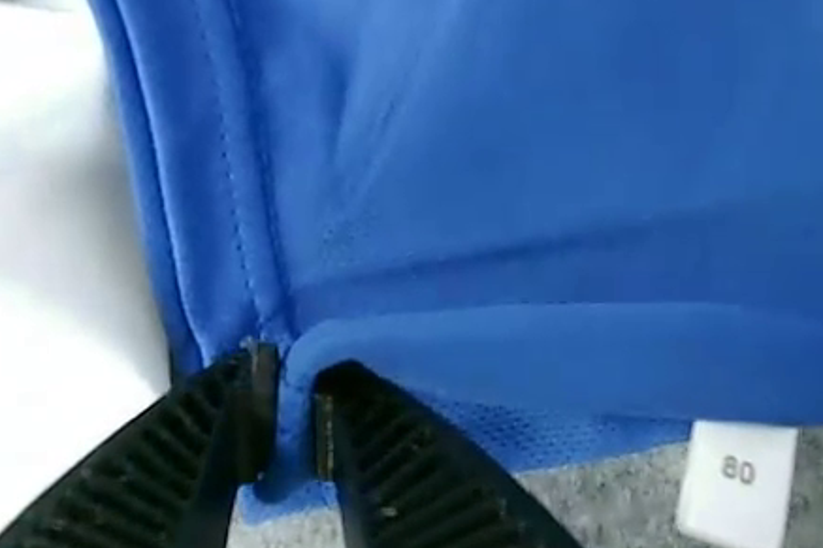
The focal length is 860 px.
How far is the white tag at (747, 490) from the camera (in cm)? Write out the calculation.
True size ≈ 1.8 cm
Endpoints: (682, 481), (790, 497)
Size in pixels = √((790 - 682)² + (497 - 481)²) = 109 px
Depth = focal length · true size / size in pixels = 860 · 1.8 / 109 = 14.2 cm
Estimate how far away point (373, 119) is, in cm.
13.5
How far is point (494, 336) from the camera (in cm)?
13.5
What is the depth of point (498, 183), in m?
0.14
